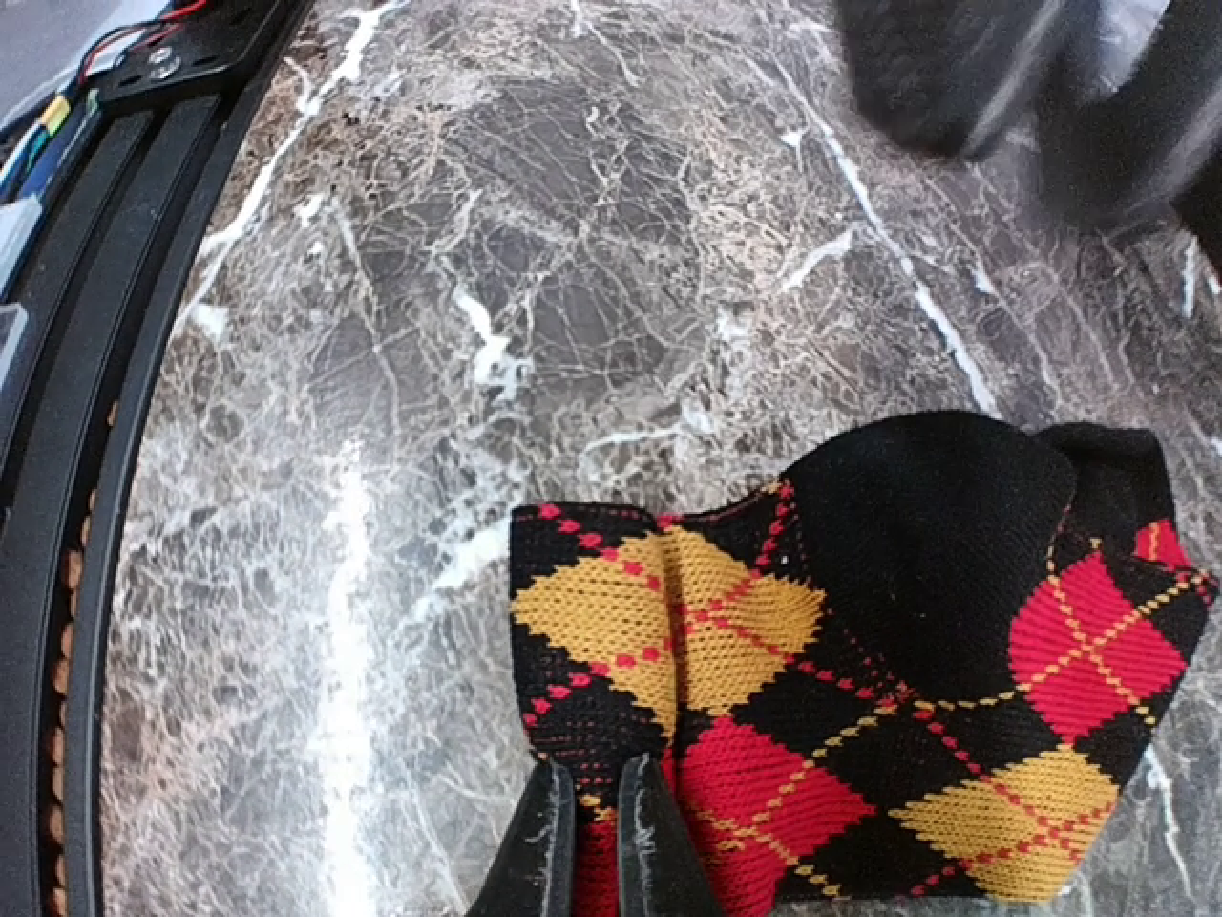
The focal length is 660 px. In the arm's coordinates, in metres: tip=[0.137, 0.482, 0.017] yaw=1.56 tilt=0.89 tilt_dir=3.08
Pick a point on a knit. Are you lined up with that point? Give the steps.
Knit: pixel (898, 669)
Spot straight below the gripper: (595, 792)
Gap right in the image: about 0.053 m
Gap up in the image: about 0.018 m
Image right, in the arm's axes = (cos(yaw), sin(yaw)) = (cos(1.56), sin(1.56)) = (0.011, 1.000)
Image up, in the arm's axes = (-sin(yaw), cos(yaw)) = (-1.000, 0.011)
Move = gap right * image right + gap up * image up = 0.053 * (0.011, 1.000) + 0.018 * (-1.000, 0.011) = (-0.017, 0.053) m
Goal = tip + move = (0.137, 0.482) + (-0.017, 0.053) = (0.120, 0.535) m
Length of the move = sqrt((-0.017)^2 + 0.053^2) = 0.056 m
Lined up (within 0.02 m)? 0.056 >= 0.02, so no
